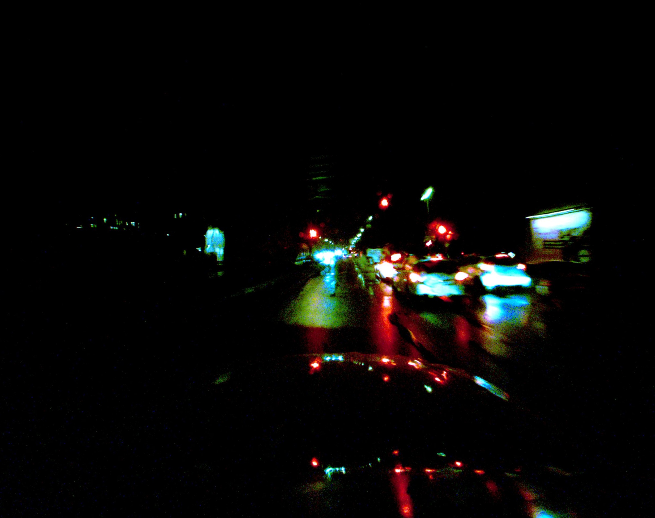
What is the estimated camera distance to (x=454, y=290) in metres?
7.59

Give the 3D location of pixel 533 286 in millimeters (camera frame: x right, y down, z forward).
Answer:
(7386, 974, 9284)

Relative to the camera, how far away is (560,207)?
13.4 metres

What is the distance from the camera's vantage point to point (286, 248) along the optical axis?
15752mm

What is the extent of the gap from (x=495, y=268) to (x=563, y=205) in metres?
7.70

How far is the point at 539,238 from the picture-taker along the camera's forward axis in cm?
1478

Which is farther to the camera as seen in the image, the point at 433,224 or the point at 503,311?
the point at 433,224

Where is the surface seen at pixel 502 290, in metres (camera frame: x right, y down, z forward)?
(6.49, 1.15, 9.56)

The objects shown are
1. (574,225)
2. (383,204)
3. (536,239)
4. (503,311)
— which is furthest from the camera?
(383,204)

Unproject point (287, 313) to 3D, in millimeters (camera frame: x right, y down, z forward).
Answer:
(-1056, 1407, 6774)

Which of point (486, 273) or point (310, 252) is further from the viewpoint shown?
point (310, 252)

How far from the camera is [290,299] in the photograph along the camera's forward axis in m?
8.70

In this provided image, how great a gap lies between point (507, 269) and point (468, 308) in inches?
154

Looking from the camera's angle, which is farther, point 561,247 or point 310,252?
point 310,252

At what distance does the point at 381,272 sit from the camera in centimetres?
1415

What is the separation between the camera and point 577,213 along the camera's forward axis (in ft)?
40.5

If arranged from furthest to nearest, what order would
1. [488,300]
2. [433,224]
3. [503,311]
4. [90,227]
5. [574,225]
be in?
[433,224]
[90,227]
[574,225]
[503,311]
[488,300]

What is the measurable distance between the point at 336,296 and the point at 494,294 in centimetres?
578

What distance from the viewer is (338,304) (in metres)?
7.60

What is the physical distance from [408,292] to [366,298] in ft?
4.42

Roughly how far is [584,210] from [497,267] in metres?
6.74

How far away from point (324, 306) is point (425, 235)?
35673 mm

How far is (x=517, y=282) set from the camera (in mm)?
9491
